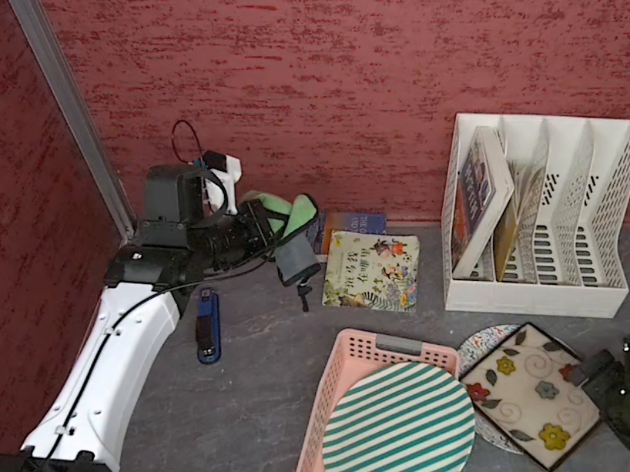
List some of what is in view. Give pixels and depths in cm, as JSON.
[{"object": "white file organiser", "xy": [538, 215], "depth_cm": 105.3}, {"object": "white spined book", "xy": [486, 189], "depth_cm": 95.5}, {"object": "yellow cover comic book", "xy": [518, 219], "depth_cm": 92.0}, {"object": "floral cover book", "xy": [366, 270], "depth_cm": 112.9}]
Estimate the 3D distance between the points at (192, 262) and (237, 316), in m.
0.51
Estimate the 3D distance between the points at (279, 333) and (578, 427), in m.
0.55
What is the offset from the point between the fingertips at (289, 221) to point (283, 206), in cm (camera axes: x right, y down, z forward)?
-0.8, -2.0, -0.7
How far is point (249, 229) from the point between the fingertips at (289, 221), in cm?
10.2
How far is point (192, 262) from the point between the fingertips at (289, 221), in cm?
22.3
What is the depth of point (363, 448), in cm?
88.0
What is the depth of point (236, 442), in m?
0.92
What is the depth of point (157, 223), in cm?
60.0
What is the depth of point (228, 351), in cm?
103.0
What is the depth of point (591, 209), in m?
1.20
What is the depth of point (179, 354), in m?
1.02
